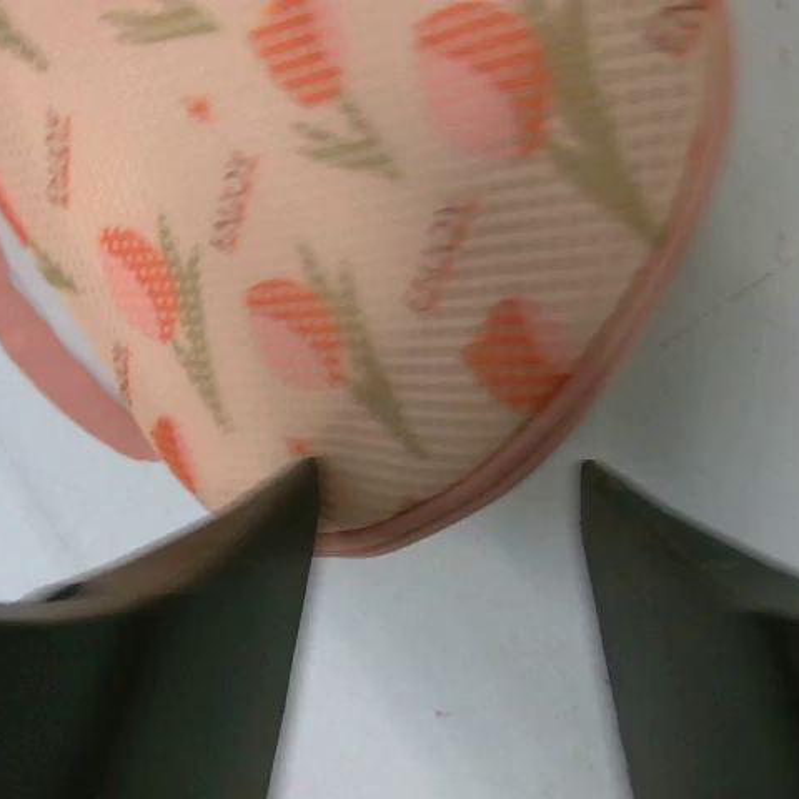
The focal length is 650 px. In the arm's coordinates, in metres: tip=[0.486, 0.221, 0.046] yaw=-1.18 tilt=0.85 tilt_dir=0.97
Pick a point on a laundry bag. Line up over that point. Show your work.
Laundry bag: pixel (370, 240)
Spot straight below the gripper: (448, 477)
Error right in the image ≈ -0.006 m
Error up in the image ≈ 0.052 m
Image right, in the arm's axes = (cos(yaw), sin(yaw)) = (cos(-1.18), sin(-1.18)) = (0.381, -0.925)
Image up, in the arm's axes = (-sin(yaw), cos(yaw)) = (0.925, 0.381)
Move = error right × image right + error up × image up = -0.006 × (0.381, -0.925) + 0.052 × (0.925, 0.381) = (0.046, 0.025) m
New position = tip + move = (0.486, 0.221) + (0.046, 0.025) = (0.532, 0.246) m
Length of the move = √(0.046² + 0.025²) = 0.052 m
Already lined up (within 0.02 m)? 0.052 ≥ 0.02, so no
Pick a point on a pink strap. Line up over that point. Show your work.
Pink strap: pixel (25, 337)
Spot straight below the gripper: (448, 477)
Error right in the image ≈ -0.222 m
Error up in the image ≈ 0.020 m
Image right, in the arm's axes = (cos(yaw), sin(yaw)) = (cos(-1.18), sin(-1.18)) = (0.381, -0.925)
Image up, in the arm's axes = (-sin(yaw), cos(yaw)) = (0.925, 0.381)
Move = error right × image right + error up × image up = -0.222 × (0.381, -0.925) + 0.020 × (0.925, 0.381) = (-0.066, 0.213) m
New position = tip + move = (0.486, 0.221) + (-0.066, 0.213) = (0.420, 0.434) m
Length of the move = √((-0.066)² + 0.213²) = 0.223 m
Already lined up (within 0.02 m)? 0.223 ≥ 0.02, so no
